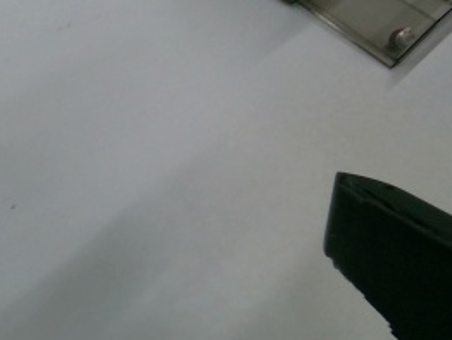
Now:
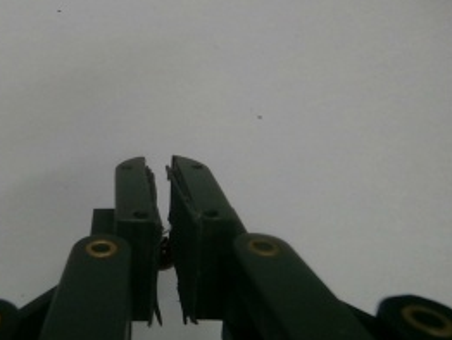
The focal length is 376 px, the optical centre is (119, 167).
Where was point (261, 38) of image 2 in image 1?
[21, 112]
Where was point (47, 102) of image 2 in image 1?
out of view
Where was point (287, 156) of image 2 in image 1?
[38, 245]
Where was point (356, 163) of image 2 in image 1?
[108, 235]
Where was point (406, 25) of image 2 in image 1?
[167, 65]
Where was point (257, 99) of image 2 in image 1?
[12, 185]
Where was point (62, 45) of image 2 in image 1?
out of view
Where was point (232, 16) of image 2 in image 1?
out of view
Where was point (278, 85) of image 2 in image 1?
[35, 164]
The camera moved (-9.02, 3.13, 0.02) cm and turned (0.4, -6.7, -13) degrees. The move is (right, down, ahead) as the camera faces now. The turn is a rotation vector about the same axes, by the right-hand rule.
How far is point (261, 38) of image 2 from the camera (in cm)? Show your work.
In image 1: (21, 112)
Lens distortion: small
With the camera's turn undone = (21, 112) rotated by (-0.4, 6.7, 13) degrees = (81, 101)
Disparity in x = 81 - 261 = -180 px
Pixels from centre = 81 - 119 = -38 px
Depth = (focal length * move right - pixels from centre * move ahead) / disparity = (376 * (-9.02) - (-38) * 0.02) / (-180) = (-3391.52 - (-0.76)) / (-180) = -3390.76 / (-180) = 18.8 cm
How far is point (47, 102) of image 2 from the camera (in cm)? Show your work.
In image 1: out of view, so can't triangulate
Depth by eye ≈ 16.3 cm
